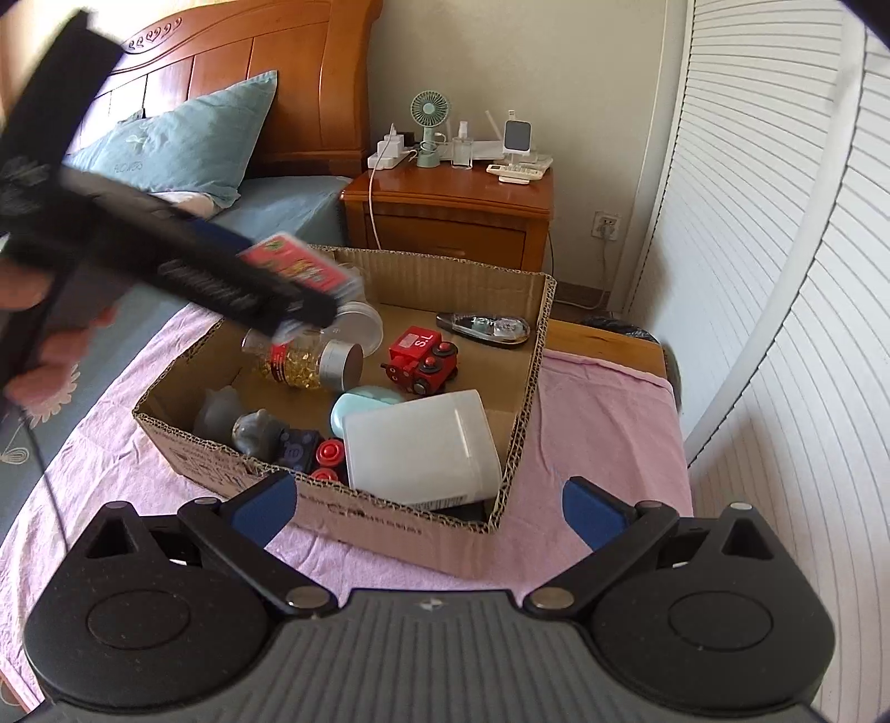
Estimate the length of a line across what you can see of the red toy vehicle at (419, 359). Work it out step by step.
Physical size ≈ 5.2 cm
Opposite edges: (395, 341), (446, 380)
Apparent size = √((446 - 395)² + (380 - 341)²) = 64 px
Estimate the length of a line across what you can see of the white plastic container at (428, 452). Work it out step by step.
Physical size ≈ 8.1 cm
Opposite edges: (348, 470), (493, 441)
Apparent size = √((493 - 348)² + (470 - 441)²) = 148 px
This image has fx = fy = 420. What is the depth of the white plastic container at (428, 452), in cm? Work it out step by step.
Depth = focal length · physical size / apparent size = 420 · 8.1 / 148 = 23.0 cm
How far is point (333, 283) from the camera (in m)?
0.208
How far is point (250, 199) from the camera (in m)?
0.907
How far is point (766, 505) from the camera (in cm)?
34.7
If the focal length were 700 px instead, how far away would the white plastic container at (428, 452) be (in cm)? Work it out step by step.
Depth = focal length · physical size / apparent size = 700 · 8.1 / 148 = 38.3 cm
